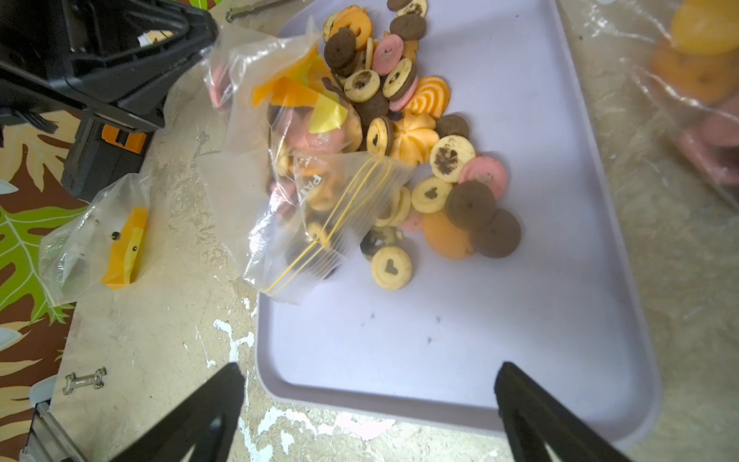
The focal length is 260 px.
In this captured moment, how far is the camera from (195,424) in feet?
0.231

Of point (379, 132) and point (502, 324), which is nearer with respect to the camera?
point (502, 324)

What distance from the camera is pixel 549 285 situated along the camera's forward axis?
15.2 cm

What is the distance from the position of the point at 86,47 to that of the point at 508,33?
0.882 ft

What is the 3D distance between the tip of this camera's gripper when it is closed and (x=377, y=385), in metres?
0.110

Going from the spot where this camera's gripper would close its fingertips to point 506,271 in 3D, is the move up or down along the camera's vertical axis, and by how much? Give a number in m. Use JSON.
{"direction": "up", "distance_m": 0.026}

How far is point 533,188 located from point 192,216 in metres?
0.404

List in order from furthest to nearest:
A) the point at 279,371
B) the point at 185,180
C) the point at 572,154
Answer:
the point at 185,180 > the point at 279,371 > the point at 572,154

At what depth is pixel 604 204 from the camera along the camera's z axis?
0.138m

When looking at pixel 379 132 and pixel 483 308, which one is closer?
pixel 483 308

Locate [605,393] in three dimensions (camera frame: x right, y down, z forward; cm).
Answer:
(12.1, 7.8, 13.2)

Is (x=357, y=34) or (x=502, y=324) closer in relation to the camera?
(x=502, y=324)

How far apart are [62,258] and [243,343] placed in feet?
1.107

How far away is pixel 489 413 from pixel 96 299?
0.651 metres

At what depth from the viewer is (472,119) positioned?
0.191 m

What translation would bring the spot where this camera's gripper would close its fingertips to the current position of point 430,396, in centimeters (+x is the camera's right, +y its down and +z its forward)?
(4.1, 5.2, 7.7)

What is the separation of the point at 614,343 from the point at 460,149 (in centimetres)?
13.2

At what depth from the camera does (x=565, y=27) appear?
176 millimetres

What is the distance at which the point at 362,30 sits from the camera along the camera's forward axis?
232 mm

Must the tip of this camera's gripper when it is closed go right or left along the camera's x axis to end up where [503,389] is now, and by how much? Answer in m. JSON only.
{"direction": "right", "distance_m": 0.047}

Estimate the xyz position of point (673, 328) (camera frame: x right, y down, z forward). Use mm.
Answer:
(152, 46, 128)

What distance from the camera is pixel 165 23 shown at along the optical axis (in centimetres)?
16.2

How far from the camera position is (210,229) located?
33.5 centimetres

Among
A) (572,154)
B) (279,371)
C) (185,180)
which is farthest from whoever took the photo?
(185,180)

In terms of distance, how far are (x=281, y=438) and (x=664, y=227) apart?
0.302 metres

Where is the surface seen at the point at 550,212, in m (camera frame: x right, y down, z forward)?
(0.111, -0.010, 0.158)

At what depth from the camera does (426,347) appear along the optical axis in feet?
0.585
